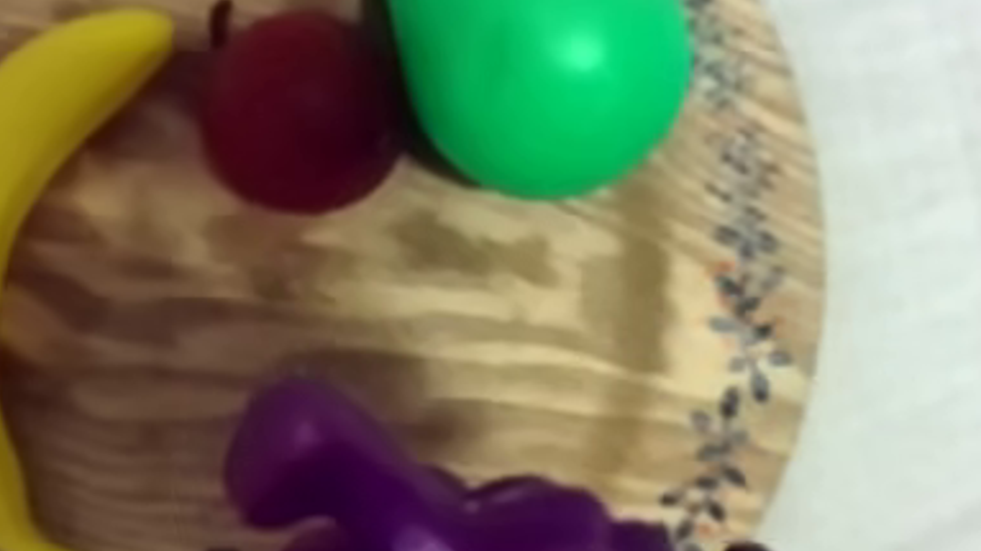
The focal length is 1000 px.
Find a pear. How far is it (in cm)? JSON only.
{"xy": [539, 11], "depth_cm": 20.1}
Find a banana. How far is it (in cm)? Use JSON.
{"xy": [55, 88], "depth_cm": 21.7}
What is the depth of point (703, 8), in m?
0.258
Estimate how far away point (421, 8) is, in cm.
21.5
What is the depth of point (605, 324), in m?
0.282
